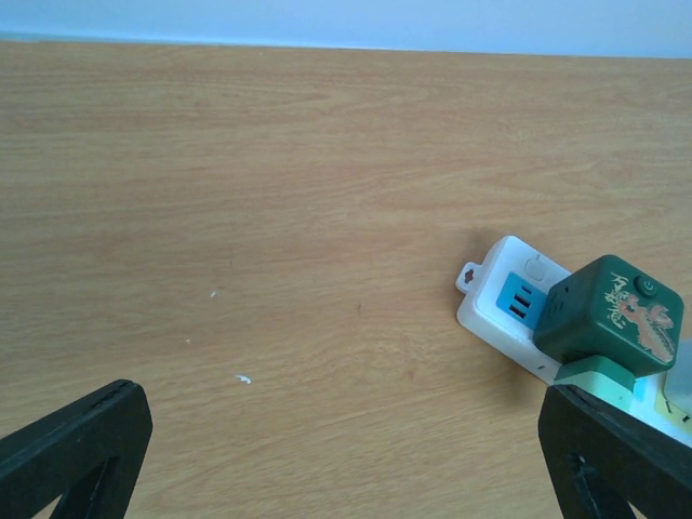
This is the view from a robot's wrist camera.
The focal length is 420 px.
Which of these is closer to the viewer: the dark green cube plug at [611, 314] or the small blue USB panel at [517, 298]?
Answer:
The dark green cube plug
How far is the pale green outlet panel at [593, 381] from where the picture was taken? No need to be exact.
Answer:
Around 238 mm
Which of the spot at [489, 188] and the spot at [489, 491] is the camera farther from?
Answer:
The spot at [489, 188]
